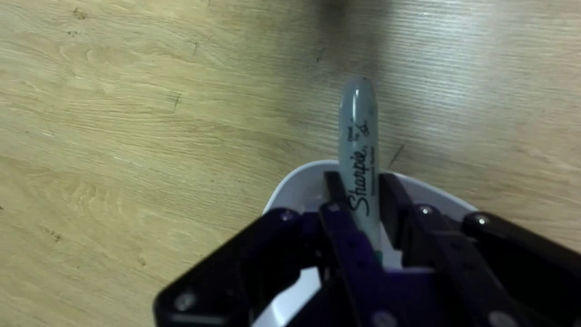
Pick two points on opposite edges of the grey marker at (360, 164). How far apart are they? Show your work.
True size ≈ 2.0 cm
Opposite edges: (338, 165), (377, 164)
Size in pixels = √((377 − 338)² + (165 − 164)²) = 39 px
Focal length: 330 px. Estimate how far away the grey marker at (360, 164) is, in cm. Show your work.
Distance from the camera = focal length × true size ÷ size in pixels = 330 × 2.0 ÷ 39 = 16.9 cm
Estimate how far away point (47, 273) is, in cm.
39.2
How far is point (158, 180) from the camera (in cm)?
36.0
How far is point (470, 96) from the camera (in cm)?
27.9
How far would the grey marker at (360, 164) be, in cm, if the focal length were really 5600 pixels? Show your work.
Distance from the camera = focal length × true size ÷ size in pixels = 5600 × 2.0 ÷ 39 = 287.2 cm
